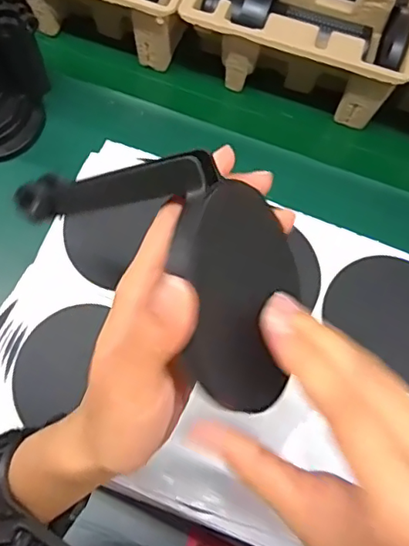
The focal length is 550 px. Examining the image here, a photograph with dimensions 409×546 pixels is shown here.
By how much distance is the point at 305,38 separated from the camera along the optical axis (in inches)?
19.23

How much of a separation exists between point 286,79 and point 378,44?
3.92 inches

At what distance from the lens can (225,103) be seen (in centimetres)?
61.1

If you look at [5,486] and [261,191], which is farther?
[5,486]

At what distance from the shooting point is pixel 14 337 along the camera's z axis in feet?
1.273

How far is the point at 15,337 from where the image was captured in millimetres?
388

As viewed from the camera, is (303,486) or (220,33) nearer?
(303,486)

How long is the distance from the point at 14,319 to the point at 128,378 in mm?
205

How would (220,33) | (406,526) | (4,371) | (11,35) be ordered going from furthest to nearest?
1. (220,33)
2. (11,35)
3. (4,371)
4. (406,526)

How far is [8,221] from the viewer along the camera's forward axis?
0.530m

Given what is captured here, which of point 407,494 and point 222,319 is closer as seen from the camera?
point 407,494

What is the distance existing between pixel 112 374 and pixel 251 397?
63 mm

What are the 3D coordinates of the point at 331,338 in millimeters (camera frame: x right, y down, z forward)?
(51, 25, 230)

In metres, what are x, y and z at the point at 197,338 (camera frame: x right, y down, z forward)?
(-0.003, 0.025, 0.224)

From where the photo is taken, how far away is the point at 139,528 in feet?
2.146

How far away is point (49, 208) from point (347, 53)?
0.340 metres

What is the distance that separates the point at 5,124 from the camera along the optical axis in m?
0.528

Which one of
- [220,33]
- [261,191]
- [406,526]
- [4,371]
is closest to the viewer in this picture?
[406,526]

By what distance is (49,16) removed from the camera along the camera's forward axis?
1.857 ft

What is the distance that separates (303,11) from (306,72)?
0.202 feet

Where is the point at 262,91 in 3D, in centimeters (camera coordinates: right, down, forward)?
(6.6, -20.5, 60.0)

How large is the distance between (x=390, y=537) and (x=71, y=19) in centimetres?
58.5

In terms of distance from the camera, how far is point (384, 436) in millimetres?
206
